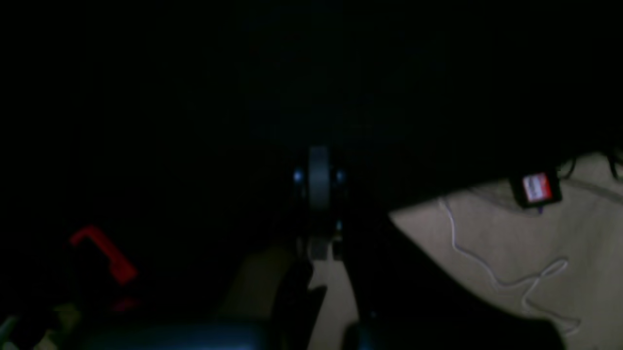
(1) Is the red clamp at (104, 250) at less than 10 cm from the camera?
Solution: No.
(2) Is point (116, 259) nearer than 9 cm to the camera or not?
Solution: No.
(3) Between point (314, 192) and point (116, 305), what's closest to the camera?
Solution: Point (314, 192).
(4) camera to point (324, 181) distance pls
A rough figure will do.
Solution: 9 cm.
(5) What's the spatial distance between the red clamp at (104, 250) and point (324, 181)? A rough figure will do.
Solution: 21 cm.
